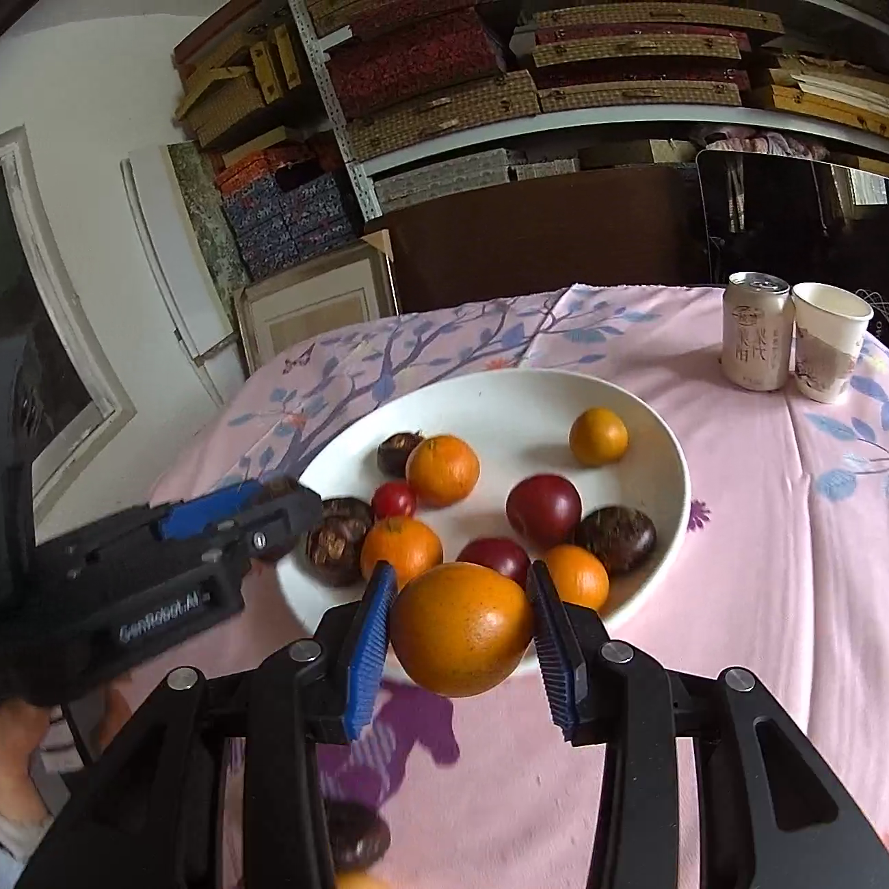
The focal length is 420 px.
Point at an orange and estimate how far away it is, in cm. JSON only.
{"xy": [461, 621], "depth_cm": 9.3}
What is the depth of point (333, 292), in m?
1.169
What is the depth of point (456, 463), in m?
0.258
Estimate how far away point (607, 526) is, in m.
0.197
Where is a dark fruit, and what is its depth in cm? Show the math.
Pixel: (541, 505)
Edge pixels: (511, 491), (575, 525)
Size in the image = √((575 - 511)² + (525 - 491)²) = 72 px
True size ≈ 3.8 cm
Distance from the camera = focal length · true size / size in the image = 420 · 3.8 / 72 = 22.2 cm
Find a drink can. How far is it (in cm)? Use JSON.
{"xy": [758, 310], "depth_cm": 24.6}
